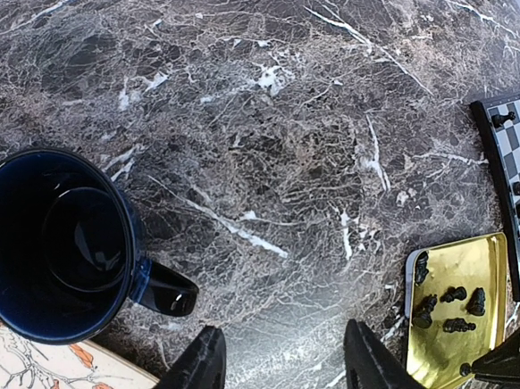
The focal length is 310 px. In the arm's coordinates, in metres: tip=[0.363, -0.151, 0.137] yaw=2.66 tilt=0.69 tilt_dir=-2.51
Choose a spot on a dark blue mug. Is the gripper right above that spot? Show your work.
Dark blue mug: at (74, 261)
Where the gripper would land: (223, 283)
Error right in the image ~ -0.107 m
Error up in the image ~ 0.012 m
Image right, in the arm's axes = (cos(yaw), sin(yaw)) = (cos(2.66), sin(2.66)) = (-0.886, 0.463)
Image up, in the arm's axes = (-sin(yaw), cos(yaw)) = (-0.463, -0.886)
Move = error right * image right + error up * image up = -0.107 * (-0.886, 0.463) + 0.012 * (-0.463, -0.886) = (0.089, -0.060) m
Goal = tip + move = (0.363, -0.151) + (0.089, -0.060) = (0.452, -0.211) m
Distance to move = sqrt(0.089**2 + (-0.060)**2) = 0.107 m
Lined up (within 0.02 m)? 0.107 >= 0.02, so no
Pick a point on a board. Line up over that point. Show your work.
Board: at (519, 148)
Where the gripper would land: (223, 283)
Error right in the image ~ 0.394 m
Error up in the image ~ 0.134 m
Image right, in the arm's axes = (cos(yaw), sin(yaw)) = (cos(2.66), sin(2.66)) = (-0.886, 0.463)
Image up, in the arm's axes = (-sin(yaw), cos(yaw)) = (-0.463, -0.886)
Move = error right * image right + error up * image up = 0.394 * (-0.886, 0.463) + 0.134 * (-0.463, -0.886) = (-0.411, 0.064) m
Goal = tip + move = (0.363, -0.151) + (-0.411, 0.064) = (-0.048, -0.087) m
Distance to move = sqrt((-0.411)**2 + 0.064**2) = 0.416 m
Lined up to begin with (within 0.02 m)? 0.416 >= 0.02, so no
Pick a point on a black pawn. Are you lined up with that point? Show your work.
Black pawn: at (499, 120)
Where the gripper would land: (223, 283)
Error right in the image ~ 0.333 m
Error up in the image ~ 0.162 m
Image right, in the arm's axes = (cos(yaw), sin(yaw)) = (cos(2.66), sin(2.66)) = (-0.886, 0.463)
Image up, in the arm's axes = (-sin(yaw), cos(yaw)) = (-0.463, -0.886)
Move = error right * image right + error up * image up = 0.333 * (-0.886, 0.463) + 0.162 * (-0.463, -0.886) = (-0.370, 0.011) m
Goal = tip + move = (0.363, -0.151) + (-0.370, 0.011) = (-0.007, -0.140) m
Distance to move = sqrt((-0.370)**2 + 0.011**2) = 0.370 m
Lined up (within 0.02 m)? 0.370 >= 0.02, so no
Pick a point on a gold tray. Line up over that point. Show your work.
Gold tray: at (473, 263)
Where the gripper would land: (223, 283)
Error right in the image ~ 0.278 m
Error up in the image ~ -0.011 m, after correcting for the viewing angle (in raw pixels, the point is above the landing spot)
Image right, in the arm's axes = (cos(yaw), sin(yaw)) = (cos(2.66), sin(2.66)) = (-0.886, 0.463)
Image up, in the arm's axes = (-sin(yaw), cos(yaw)) = (-0.463, -0.886)
Move = error right * image right + error up * image up = 0.278 * (-0.886, 0.463) + (-0.011) * (-0.463, -0.886) = (-0.241, 0.138) m
Goal = tip + move = (0.363, -0.151) + (-0.241, 0.138) = (0.122, -0.013) m
Distance to move = sqrt((-0.241)**2 + 0.138**2) = 0.278 m
Lined up to begin with (within 0.02 m)? 0.278 >= 0.02, so no
